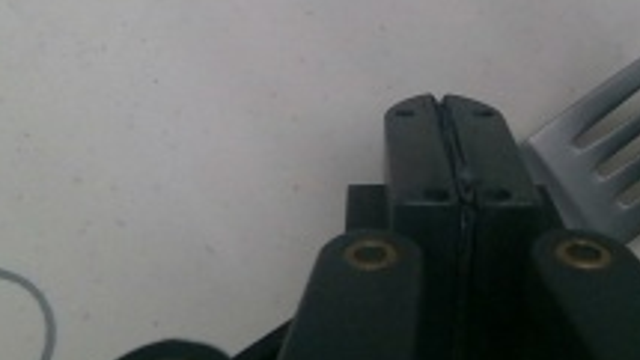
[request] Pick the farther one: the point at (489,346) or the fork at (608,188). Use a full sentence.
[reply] Seen from the camera, of the point at (489,346) and the fork at (608,188) the further one is the fork at (608,188).
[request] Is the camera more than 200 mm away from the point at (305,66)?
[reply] Nope.
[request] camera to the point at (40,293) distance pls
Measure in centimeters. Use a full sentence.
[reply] The depth of the point at (40,293) is 11.7 cm.
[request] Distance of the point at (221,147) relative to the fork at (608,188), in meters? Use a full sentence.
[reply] The direct distance between the fork at (608,188) and the point at (221,147) works out to 0.069 m.
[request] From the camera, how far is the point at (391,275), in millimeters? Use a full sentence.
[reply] The distance from the camera to the point at (391,275) is 69 mm.
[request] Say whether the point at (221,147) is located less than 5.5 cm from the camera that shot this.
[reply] Nope.
